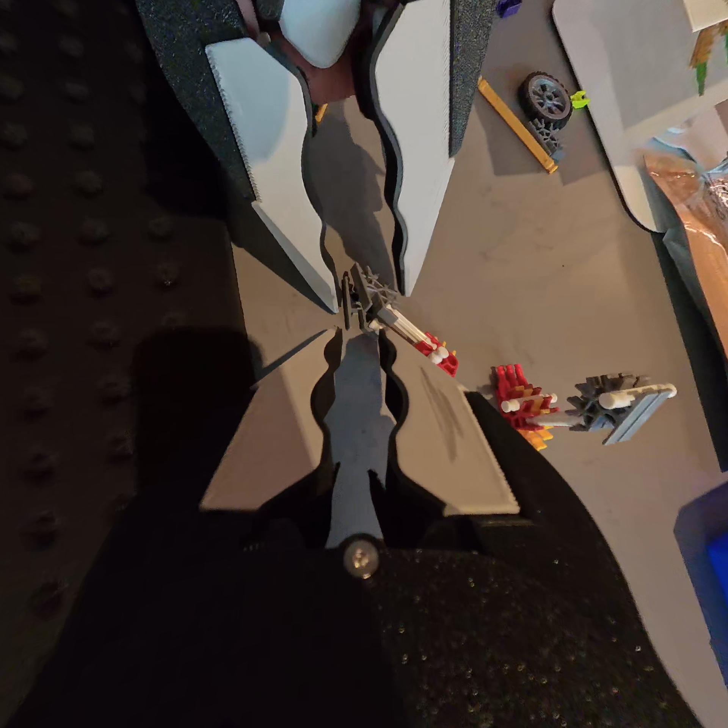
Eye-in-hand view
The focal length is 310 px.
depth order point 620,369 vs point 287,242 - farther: point 620,369
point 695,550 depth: 0.20 metres
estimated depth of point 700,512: 0.21 metres
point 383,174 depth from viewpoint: 0.19 metres
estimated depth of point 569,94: 0.24 metres
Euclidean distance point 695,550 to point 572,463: 0.11 metres
